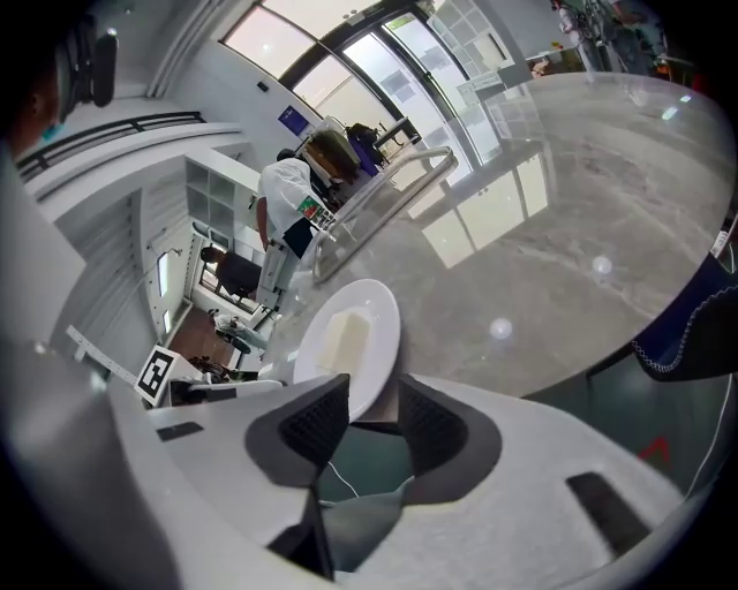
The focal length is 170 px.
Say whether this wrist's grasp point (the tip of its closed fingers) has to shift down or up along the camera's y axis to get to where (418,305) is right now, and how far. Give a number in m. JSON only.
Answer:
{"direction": "up", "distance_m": 0.038}

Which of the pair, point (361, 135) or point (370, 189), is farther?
point (361, 135)

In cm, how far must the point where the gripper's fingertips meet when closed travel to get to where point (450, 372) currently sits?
5.8

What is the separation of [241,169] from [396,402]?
1.969 m

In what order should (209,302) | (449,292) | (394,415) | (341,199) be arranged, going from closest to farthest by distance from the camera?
(394,415) → (449,292) → (341,199) → (209,302)

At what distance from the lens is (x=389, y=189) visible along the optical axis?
363 mm

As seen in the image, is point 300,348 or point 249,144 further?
point 249,144

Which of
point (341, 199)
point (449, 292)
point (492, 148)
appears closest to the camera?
point (449, 292)

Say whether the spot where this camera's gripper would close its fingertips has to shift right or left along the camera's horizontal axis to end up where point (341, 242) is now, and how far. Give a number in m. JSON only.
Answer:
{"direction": "left", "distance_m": 0.055}

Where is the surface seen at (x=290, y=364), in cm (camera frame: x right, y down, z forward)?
(-12.5, 11.9, 24.3)

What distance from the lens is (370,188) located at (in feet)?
1.582

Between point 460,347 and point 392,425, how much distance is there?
73 mm

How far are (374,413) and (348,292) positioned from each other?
136 mm

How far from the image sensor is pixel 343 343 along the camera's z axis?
0.147 meters

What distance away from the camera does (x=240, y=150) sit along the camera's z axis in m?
2.059

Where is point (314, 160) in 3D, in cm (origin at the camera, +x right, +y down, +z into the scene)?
(-79.1, -180.1, 205.7)

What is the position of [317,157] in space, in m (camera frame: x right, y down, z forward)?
(-0.749, -1.866, 2.064)

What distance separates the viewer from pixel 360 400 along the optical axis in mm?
116

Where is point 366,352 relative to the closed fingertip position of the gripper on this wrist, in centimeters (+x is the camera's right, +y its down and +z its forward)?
(0.3, 0.2, 3.8)

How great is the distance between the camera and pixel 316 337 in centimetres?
21.2

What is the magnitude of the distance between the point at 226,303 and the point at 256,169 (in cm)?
326.5

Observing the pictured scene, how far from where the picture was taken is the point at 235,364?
447.2 centimetres

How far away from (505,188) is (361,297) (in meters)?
0.199

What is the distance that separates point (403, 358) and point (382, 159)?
3.147 metres

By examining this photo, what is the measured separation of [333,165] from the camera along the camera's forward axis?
222.7 centimetres

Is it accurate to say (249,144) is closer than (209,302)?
Yes

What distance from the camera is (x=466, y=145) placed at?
0.247 meters
